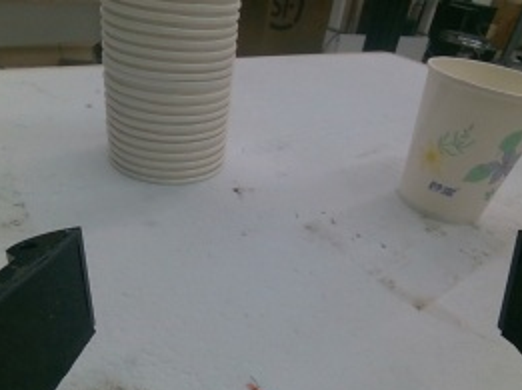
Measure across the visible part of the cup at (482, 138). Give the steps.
True size ≈ 9.8 cm
Endpoints: (462, 223), (499, 67)
Size in pixels = √((499 - 462)² + (223 - 67)²) = 160 px
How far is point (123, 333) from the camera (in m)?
0.161
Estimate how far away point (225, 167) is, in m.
0.283
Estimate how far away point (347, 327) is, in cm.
18.1
